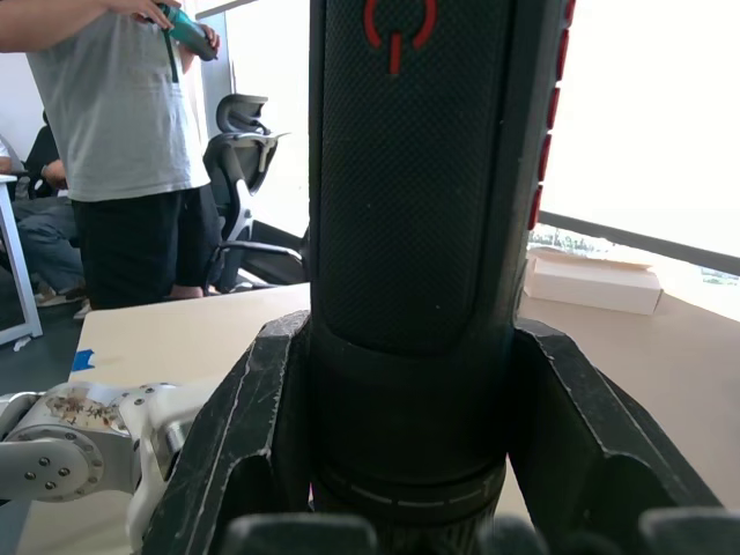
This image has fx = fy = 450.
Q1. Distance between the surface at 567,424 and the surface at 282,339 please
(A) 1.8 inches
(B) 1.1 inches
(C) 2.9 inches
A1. A

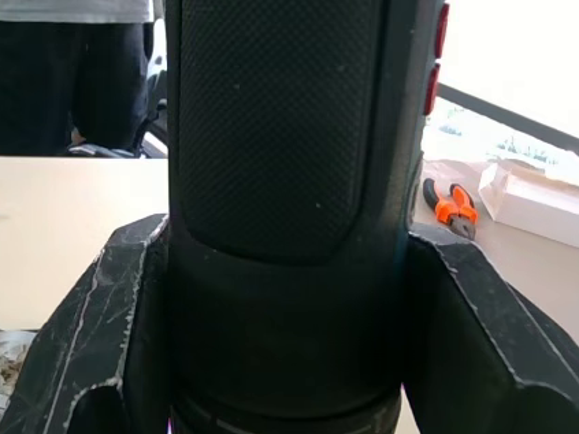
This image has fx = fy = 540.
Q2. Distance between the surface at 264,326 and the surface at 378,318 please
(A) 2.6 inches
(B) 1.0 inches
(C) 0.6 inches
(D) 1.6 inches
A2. C

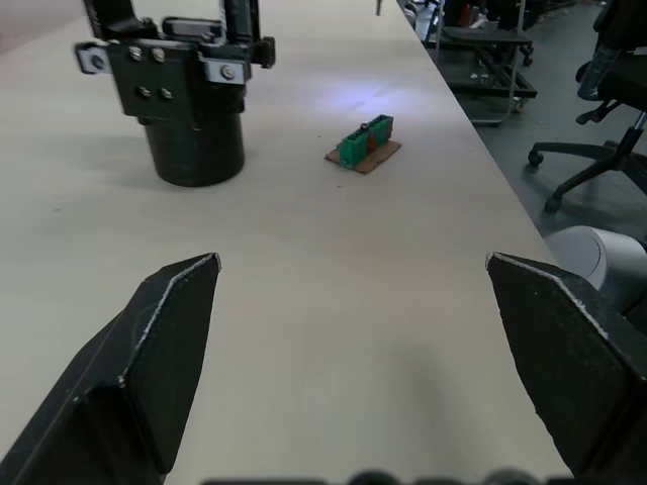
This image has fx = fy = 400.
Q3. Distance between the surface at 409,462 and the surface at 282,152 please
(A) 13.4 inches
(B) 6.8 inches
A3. B

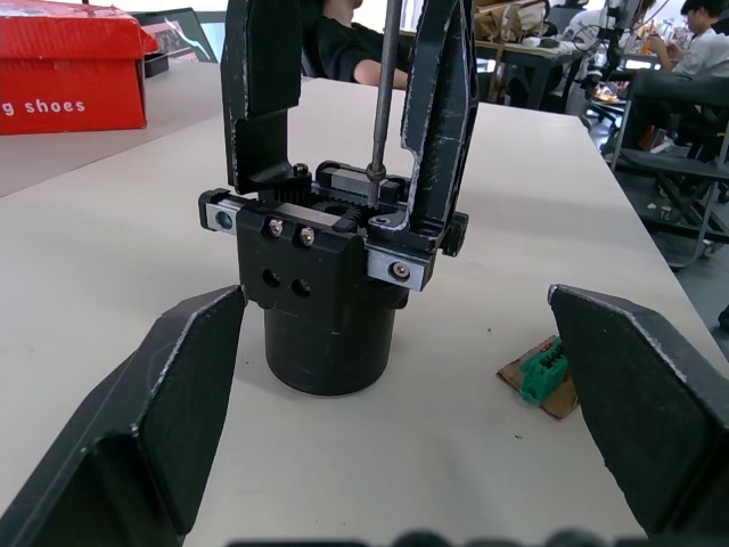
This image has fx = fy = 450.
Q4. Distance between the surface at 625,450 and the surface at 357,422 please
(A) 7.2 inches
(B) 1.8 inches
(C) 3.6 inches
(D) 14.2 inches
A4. C

